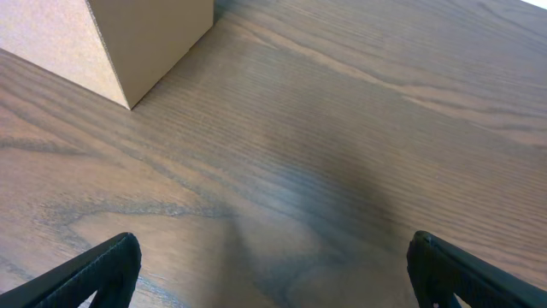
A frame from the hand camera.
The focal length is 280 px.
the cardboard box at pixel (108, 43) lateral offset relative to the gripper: Left: 4 in.
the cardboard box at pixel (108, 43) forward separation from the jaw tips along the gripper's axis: 4 in.
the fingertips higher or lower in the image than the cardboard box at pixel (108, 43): Lower.
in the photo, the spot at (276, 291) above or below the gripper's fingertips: Below.
